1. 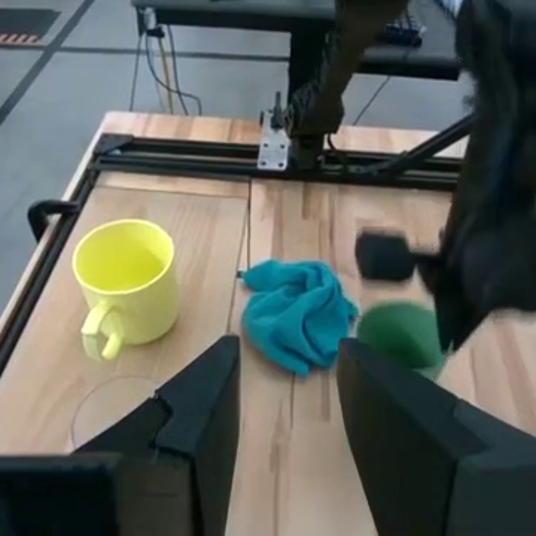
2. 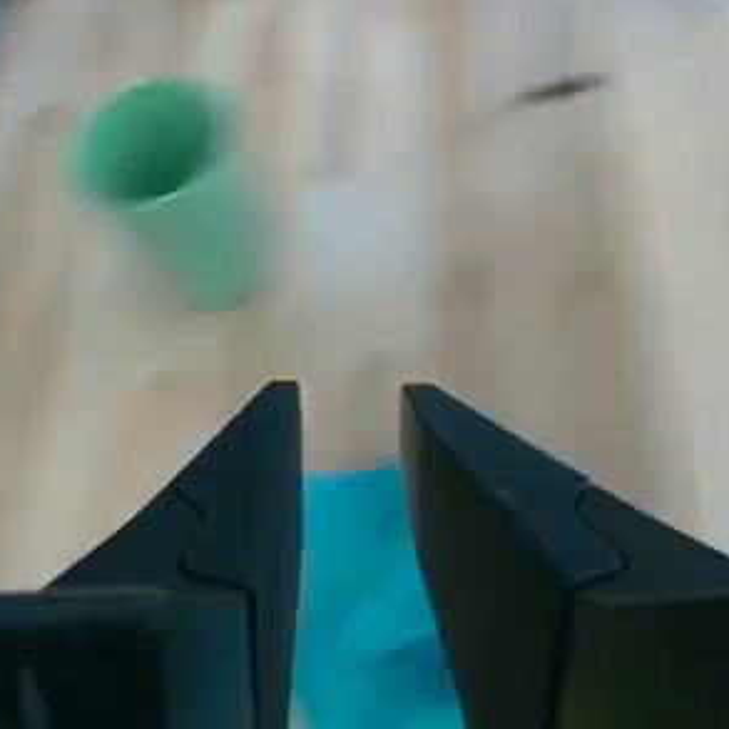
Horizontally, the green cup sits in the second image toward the left.
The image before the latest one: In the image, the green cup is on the right.
